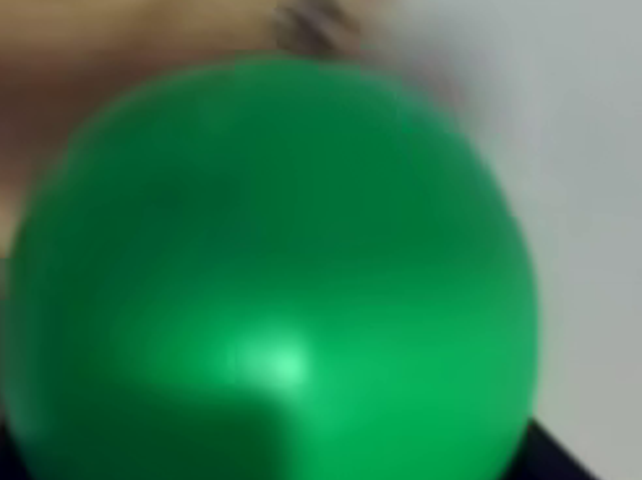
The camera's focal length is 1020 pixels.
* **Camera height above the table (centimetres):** 25.4
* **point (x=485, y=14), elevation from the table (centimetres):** 0.0
